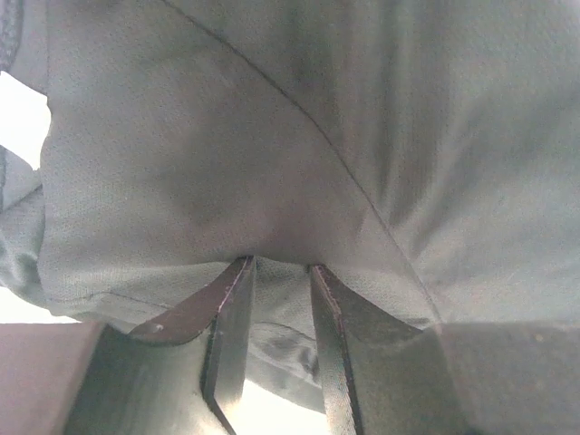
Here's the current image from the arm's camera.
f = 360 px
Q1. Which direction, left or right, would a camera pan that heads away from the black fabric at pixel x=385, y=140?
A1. left

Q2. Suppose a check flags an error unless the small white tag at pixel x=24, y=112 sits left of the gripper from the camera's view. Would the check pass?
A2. yes

